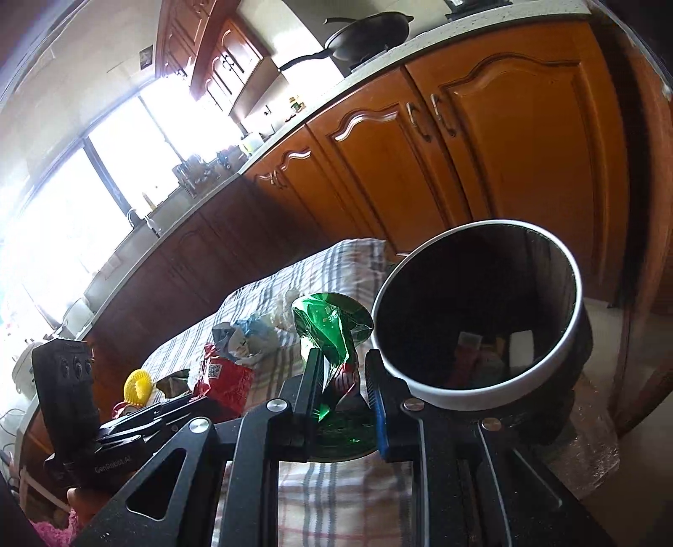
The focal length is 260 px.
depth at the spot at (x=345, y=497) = 0.140 m
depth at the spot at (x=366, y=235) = 1.103 m
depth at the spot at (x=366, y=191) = 0.882 m
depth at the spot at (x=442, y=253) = 0.292 m
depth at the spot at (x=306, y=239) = 1.572 m
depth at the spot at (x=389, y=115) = 0.567 m
